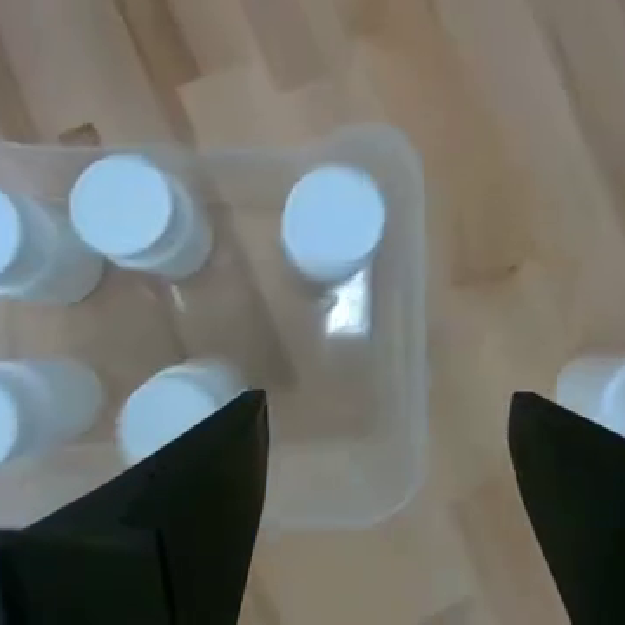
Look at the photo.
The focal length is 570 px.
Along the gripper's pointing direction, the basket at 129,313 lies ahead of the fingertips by 0.143m.
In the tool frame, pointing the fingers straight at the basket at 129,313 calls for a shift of 0.106m to the left and 0.029m down.
